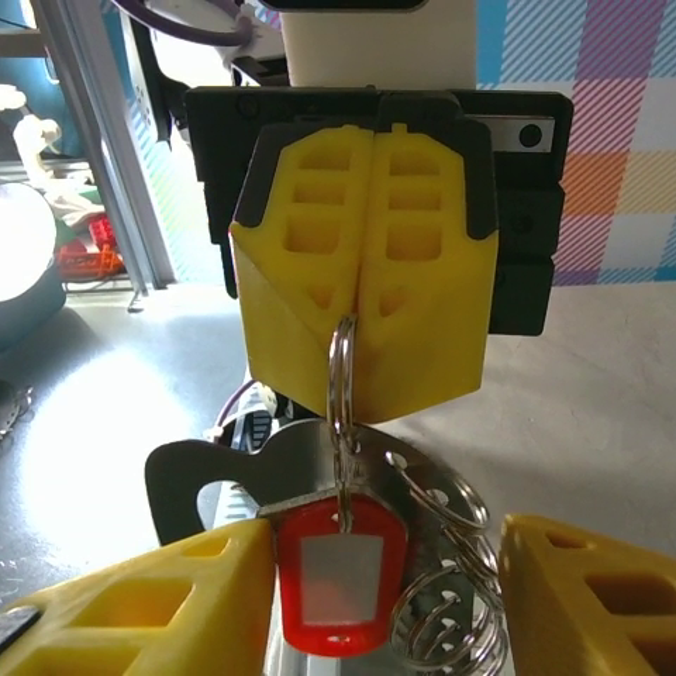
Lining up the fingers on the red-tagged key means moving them 0.8 cm left and 0.7 cm down.
